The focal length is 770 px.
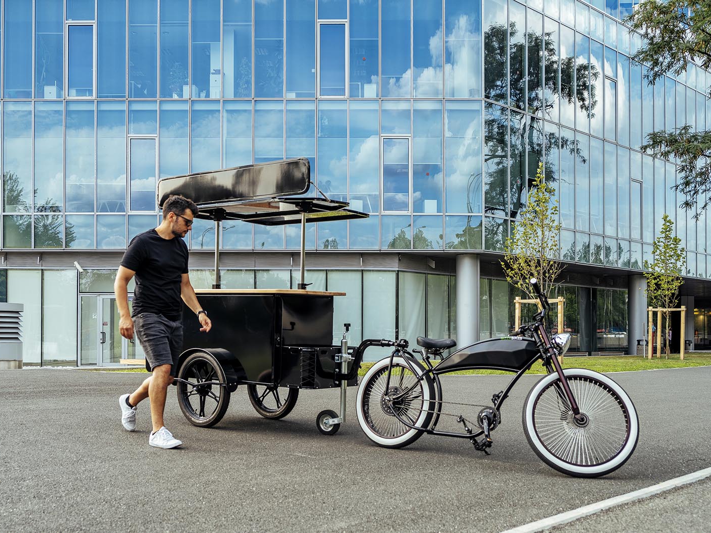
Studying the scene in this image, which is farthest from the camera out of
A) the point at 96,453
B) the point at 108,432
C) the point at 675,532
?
the point at 108,432

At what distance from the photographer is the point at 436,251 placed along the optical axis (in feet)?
79.4

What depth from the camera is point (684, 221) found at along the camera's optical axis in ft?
116

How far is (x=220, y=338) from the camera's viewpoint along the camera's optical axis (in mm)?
7779

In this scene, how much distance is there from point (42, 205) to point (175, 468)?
20.8 meters

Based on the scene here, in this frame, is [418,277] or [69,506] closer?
[69,506]

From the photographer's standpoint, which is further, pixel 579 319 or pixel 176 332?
pixel 579 319

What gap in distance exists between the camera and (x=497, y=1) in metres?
25.2

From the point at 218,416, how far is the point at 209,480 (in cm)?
218

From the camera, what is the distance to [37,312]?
2472cm

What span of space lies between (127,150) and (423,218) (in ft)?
31.5

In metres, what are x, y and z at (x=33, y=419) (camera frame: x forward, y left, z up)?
(8.25, 3.45, -1.64)

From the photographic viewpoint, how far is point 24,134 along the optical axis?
24.3 metres

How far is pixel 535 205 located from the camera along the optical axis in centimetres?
2099

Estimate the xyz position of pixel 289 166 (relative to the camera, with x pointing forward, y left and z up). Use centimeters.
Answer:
(764, 65, 99)

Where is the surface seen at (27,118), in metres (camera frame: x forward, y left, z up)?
(24.34, 10.37, 4.68)

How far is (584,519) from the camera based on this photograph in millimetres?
4295

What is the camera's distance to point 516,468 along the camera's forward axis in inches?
227

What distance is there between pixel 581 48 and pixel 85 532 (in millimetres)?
28310

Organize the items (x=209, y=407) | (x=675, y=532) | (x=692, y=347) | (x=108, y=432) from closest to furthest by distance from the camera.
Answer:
(x=675, y=532) < (x=108, y=432) < (x=209, y=407) < (x=692, y=347)

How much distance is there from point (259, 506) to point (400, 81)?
21259 mm

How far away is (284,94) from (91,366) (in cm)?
1040

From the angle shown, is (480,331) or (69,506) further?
(480,331)
